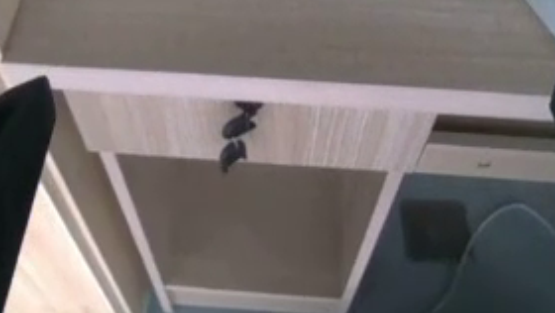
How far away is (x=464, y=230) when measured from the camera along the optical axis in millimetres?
1185

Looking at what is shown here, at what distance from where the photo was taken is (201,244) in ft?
3.334

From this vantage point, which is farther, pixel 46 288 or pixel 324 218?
pixel 324 218

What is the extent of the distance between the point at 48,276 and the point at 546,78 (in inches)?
23.88

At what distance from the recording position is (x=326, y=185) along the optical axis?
3.522 ft

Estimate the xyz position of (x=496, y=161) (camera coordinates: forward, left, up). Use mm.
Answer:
(570, -186, -4)

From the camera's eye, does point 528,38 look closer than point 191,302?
Yes

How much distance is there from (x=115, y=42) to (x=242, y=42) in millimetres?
91

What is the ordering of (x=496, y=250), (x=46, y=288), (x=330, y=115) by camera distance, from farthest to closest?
(x=496, y=250) → (x=46, y=288) → (x=330, y=115)

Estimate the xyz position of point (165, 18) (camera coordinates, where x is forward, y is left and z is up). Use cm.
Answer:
(47.5, 8.2, 10.1)

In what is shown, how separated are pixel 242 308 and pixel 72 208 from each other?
470mm

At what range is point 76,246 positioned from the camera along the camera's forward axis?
2.314 ft

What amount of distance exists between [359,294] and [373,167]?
0.585 metres

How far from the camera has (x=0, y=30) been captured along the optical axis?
446 millimetres

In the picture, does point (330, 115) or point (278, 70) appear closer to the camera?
point (278, 70)

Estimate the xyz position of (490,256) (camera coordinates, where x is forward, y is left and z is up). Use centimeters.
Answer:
(116.3, -36.7, -17.2)

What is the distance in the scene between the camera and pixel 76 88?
46.7 cm

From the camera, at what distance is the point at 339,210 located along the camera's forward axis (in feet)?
3.433

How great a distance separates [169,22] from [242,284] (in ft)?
1.962

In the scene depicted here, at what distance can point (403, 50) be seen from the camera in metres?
0.470

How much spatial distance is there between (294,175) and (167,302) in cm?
28.5

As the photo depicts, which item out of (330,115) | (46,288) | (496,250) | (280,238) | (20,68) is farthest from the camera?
(496,250)

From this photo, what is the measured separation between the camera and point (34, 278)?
0.805 m
